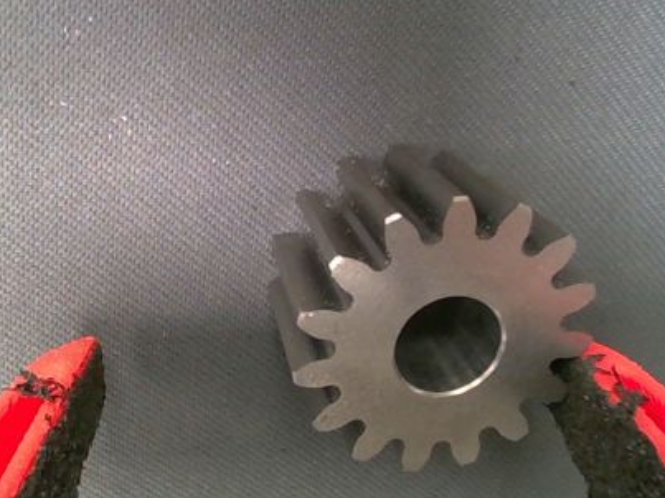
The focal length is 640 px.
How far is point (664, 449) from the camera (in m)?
0.072
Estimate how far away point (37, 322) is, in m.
0.104
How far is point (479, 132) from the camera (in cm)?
10.4
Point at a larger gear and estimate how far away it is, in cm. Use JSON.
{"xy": [385, 287], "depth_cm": 8.0}
